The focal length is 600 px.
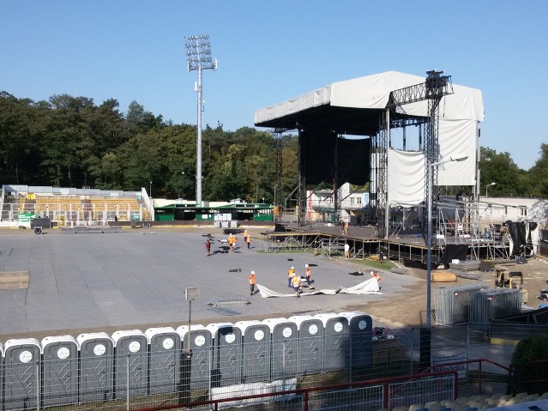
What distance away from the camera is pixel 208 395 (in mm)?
13068

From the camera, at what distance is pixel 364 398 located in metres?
11.6

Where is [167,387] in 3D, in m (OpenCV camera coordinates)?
(-2.39, 4.08, 13.52)

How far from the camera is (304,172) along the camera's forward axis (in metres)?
59.1

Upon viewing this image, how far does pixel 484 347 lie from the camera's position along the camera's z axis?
17240 mm

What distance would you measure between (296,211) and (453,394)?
59.0 m

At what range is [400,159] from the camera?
47.0 metres

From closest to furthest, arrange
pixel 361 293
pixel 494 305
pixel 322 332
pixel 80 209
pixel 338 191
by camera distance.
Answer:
pixel 322 332 → pixel 494 305 → pixel 361 293 → pixel 338 191 → pixel 80 209

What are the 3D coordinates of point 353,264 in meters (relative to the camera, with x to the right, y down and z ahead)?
(5.29, 3.92, 39.55)

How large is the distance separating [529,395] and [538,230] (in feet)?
118

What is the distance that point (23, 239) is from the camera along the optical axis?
53.0 m

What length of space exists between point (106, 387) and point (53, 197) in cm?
7055

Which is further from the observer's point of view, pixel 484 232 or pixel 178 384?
pixel 484 232

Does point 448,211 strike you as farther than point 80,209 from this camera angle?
No

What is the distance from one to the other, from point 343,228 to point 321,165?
39.4 ft

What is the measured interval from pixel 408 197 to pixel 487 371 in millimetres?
33032

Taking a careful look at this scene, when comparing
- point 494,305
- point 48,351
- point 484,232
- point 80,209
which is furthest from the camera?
point 80,209

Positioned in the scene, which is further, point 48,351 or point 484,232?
point 484,232

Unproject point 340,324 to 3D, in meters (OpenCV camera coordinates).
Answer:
(1.71, 3.08, 15.44)

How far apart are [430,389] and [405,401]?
777 millimetres

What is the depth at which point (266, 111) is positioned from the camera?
5754 centimetres

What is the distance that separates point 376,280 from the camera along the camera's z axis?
28.2 m

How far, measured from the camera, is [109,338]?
13310 mm
